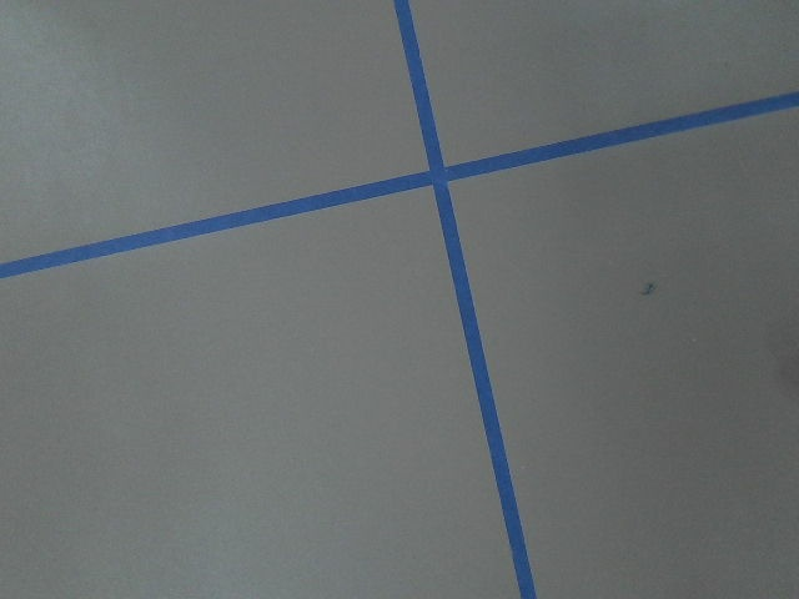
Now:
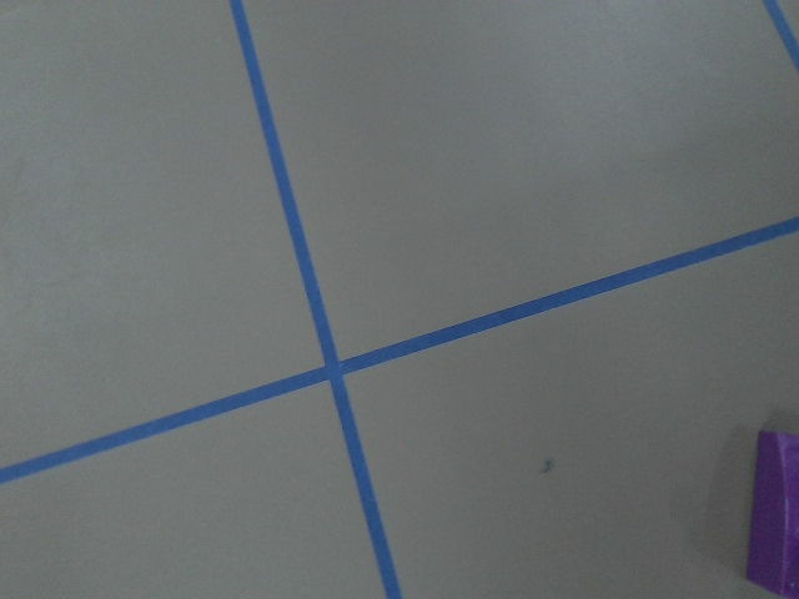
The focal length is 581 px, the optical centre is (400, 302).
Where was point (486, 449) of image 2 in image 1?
[587, 268]
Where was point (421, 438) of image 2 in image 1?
[523, 251]
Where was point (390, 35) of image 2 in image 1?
out of view
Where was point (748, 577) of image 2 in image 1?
out of view
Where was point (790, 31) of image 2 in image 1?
out of view
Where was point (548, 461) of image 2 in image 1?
[648, 284]
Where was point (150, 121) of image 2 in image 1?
out of view
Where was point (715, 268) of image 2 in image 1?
out of view
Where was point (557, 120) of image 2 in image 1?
out of view
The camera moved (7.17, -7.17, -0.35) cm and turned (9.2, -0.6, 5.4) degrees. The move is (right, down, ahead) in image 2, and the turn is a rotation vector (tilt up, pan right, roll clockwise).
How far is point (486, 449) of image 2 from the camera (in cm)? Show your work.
Match in image 1: (587, 268)
Lens distortion: small
With the camera's turn undone = (587, 268) rotated by (-9.2, 0.6, -5.4) degrees = (594, 344)
Shift in x = 594 - 486 = 108 px
Pixels from centre = 594 - 400 = 194 px
Depth = (focal length · move right - pixels from centre · move ahead) / shift = (581 · 7.17 - 194 · (-0.35)) / 108 = (4165.77 - (-67.9)) / 108 = 4233.67 / 108 = 39.2 cm
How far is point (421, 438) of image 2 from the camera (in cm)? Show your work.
Match in image 1: (523, 251)
Lens distortion: small
With the camera's turn undone = (523, 251) rotated by (-9.2, 0.6, -5.4) degrees = (528, 333)
Shift in x = 528 - 421 = 107 px
Pixels from centre = 528 - 400 = 128 px
Depth = (focal length · move right - pixels from centre · move ahead) / shift = (581 · 7.17 - 128 · (-0.35)) / 107 = (4165.77 - (-44.8)) / 107 = 4210.57 / 107 = 39.4 cm
